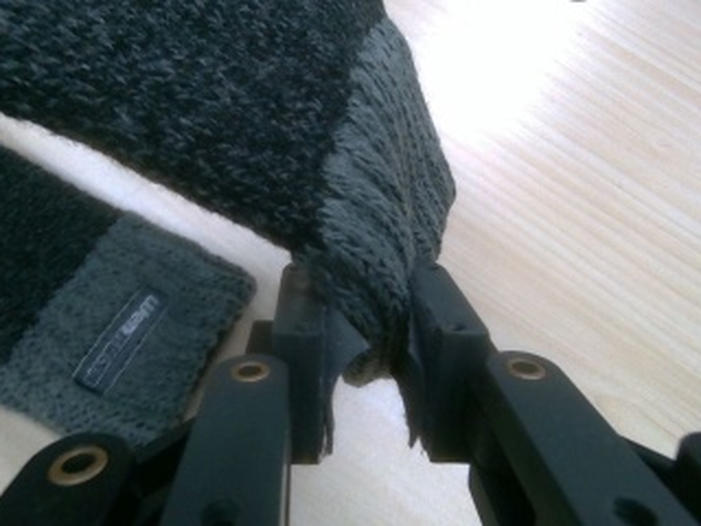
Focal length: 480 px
Operator: Checking: how far is the grey cuff located at 380,250 from pixel 649,432?
Options: 54 cm | 18 cm | 94 cm | 31 cm
Robot: 18 cm
Operator: Which has the larger distance to the camera, the small label located at 123,329 or the grey cuff located at 380,250?
Options: the grey cuff | the small label
Robot: the small label
Operator: What's the range from the camera to pixel 680,257?
Options: 38 cm | 24 cm
Robot: 24 cm
Operator: In the actual world, pixel 270,345 is how far from pixel 434,288?
Options: 1 cm | 2 cm | 3 cm | 6 cm
Robot: 3 cm
Operator: Using depth, how far is the small label located at 123,329 from pixel 680,257?
Options: 6 cm | 12 cm | 3 cm | 25 cm
Robot: 25 cm
Operator: How big is the depth gap between pixel 649,432 and pixel 270,345?
Options: 12 cm | 8 cm
Robot: 12 cm
Operator: Compute the norm of the vector from pixel 266,454 to pixel 373,200.
Options: 1 cm | 2 cm | 5 cm | 3 cm
Robot: 5 cm
